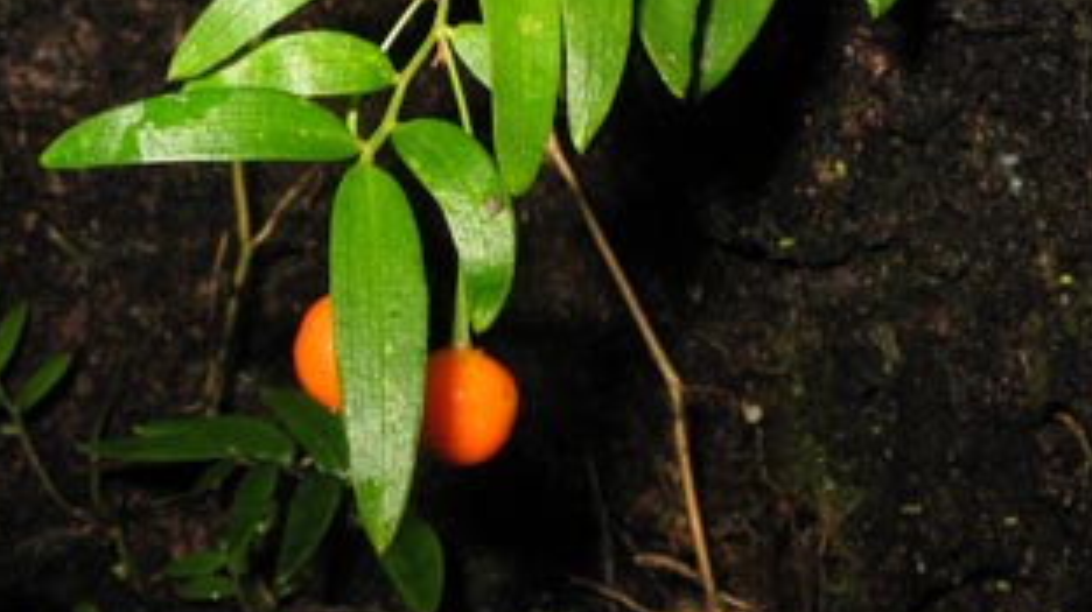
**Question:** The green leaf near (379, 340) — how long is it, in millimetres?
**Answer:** Probably 45 mm.

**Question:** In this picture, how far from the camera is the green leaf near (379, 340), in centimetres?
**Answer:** Looks like 27.0 cm.

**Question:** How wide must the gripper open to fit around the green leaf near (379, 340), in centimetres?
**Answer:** About 1.0 cm across.

